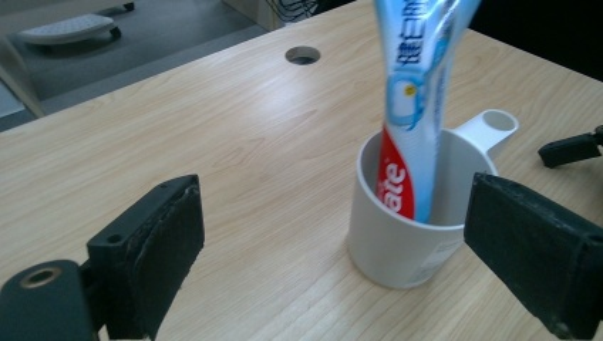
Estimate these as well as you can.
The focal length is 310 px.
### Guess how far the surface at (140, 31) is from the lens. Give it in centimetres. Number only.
172.5

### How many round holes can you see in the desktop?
There is one round hole in the desktop.

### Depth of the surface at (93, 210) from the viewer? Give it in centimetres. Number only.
26.9

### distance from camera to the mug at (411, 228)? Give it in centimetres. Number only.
16.2

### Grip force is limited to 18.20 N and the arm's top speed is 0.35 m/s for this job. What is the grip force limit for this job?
The grip force limit is 18.20 N.

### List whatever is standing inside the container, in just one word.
Toothpaste

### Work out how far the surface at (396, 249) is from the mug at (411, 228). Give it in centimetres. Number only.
2.7

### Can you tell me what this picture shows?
A tube of toothpaste stands in a pale mug with a handle on a light wooden desk, with black gripper fingers on either side.

